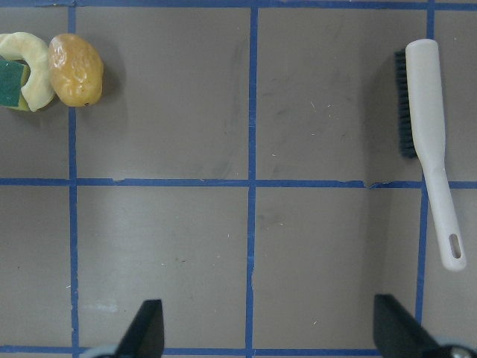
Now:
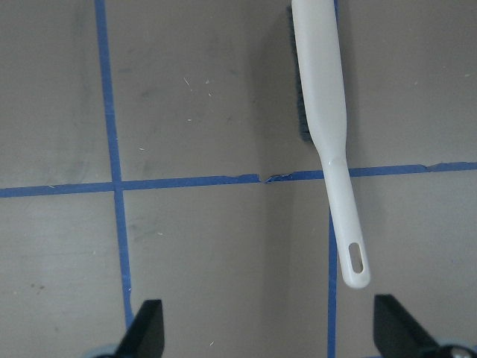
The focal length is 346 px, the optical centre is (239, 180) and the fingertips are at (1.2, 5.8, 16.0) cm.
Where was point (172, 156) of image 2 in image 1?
[296, 162]
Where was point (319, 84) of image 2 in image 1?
[425, 109]
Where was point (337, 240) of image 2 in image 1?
[438, 231]
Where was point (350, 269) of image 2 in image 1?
[450, 255]
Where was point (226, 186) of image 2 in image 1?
[337, 189]
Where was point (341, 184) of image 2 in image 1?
[442, 188]
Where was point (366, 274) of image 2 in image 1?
[463, 260]
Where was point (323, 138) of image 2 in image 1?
[427, 151]
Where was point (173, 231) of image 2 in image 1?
[292, 223]
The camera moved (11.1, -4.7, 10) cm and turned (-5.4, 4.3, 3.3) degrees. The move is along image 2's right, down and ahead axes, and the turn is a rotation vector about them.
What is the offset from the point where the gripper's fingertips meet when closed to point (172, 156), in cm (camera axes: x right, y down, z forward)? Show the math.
Same point in image 1: (296, 162)
Lens distortion: small
Without the rotation = (296, 162) rotated by (5.4, -4.3, -3.3) degrees = (268, 127)
Disparity in x = 268 - 172 = 96 px
Pixels from centre = 268 - 239 = 29 px
Depth = (focal length * move right - pixels from centre * move ahead) / disparity = (346 * 11.1 - 29 * 10) / 96 = (3840.6 - 290) / 96 = 3550.6 / 96 = 37.0 cm
Right of the camera = (x - centre x) * depth / focal length = (172 - 239) * 37.0 / 346 = -7.2 cm
Down from the camera = (y - centre y) * depth / focal length = (156 - 180) * 37.0 / 346 = -2.6 cm
Offset = (right, down, depth) - fingertips = (-7.2, -2.6, 37.0) - (1.2, 5.8, 16.0) = (-8.4, -8.4, 21.0) cm
Would the fingertips close on that exact spot? no
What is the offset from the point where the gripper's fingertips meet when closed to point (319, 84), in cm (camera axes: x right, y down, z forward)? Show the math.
Same point in image 1: (425, 109)
Lens distortion: small
Without the rotation = (425, 109) rotated by (5.4, -4.3, -3.3) degrees = (392, 68)
Disparity in x = 392 - 319 = 73 px
Pixels from centre = 392 - 239 = 153 px
Depth = (focal length * move right - pixels from centre * move ahead) / disparity = (346 * 11.1 - 153 * 10) / 73 = (3840.6 - 1530) / 73 = 2310.6 / 73 = 31.7 cm
Right of the camera = (x - centre x) * depth / focal length = (319 - 239) * 31.7 / 346 = 7.3 cm
Down from the camera = (y - centre y) * depth / focal length = (84 - 180) * 31.7 / 346 = -8.8 cm
Offset = (right, down, depth) - fingertips = (7.3, -8.8, 31.7) - (1.2, 5.8, 16.0) = (6.1, -14.6, 15.7) cm
Would the fingertips close on that exact spot? no
